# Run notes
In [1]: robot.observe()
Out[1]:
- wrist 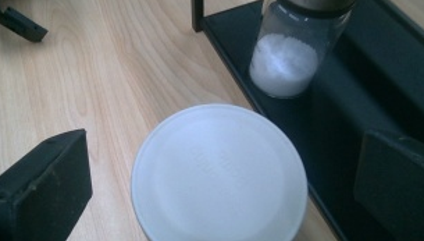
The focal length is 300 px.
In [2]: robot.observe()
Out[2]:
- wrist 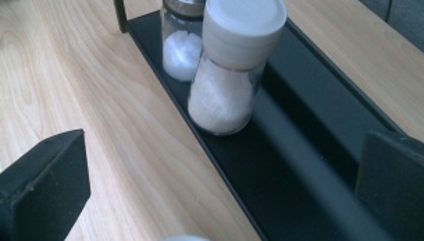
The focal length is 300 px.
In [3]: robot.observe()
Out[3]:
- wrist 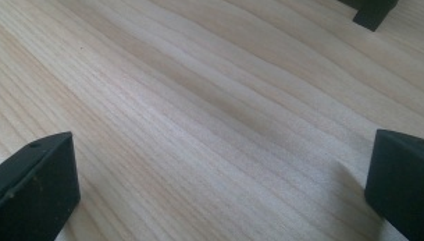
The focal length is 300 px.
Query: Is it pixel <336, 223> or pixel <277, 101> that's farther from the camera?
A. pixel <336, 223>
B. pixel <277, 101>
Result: B.
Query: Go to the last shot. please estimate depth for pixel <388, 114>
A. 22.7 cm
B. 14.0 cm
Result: B.
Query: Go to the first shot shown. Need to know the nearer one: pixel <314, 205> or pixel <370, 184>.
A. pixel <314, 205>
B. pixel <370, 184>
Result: B.
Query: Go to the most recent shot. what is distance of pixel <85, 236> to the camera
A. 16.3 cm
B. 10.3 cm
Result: B.
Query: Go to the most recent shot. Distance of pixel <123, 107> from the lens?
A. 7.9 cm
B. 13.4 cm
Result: B.
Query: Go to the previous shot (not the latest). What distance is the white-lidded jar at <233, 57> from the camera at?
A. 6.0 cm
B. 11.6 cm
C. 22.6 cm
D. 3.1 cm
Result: C.
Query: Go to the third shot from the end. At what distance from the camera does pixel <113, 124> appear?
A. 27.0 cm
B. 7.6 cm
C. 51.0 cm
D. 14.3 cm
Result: A.
